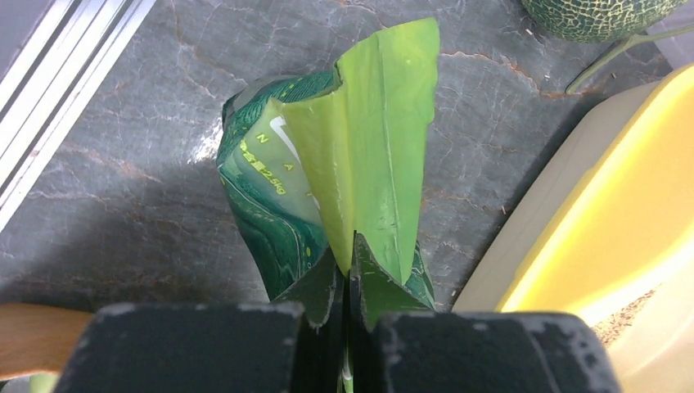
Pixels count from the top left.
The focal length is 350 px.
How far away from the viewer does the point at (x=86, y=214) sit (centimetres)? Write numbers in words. Twenty-seven centimetres
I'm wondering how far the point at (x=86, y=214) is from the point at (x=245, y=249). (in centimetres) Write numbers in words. Twelve centimetres
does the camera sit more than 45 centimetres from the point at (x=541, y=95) No
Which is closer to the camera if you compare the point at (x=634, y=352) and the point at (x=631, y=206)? The point at (x=631, y=206)
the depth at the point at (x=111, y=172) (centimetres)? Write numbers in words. Twenty-seven centimetres
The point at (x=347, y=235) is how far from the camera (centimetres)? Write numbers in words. Twelve centimetres
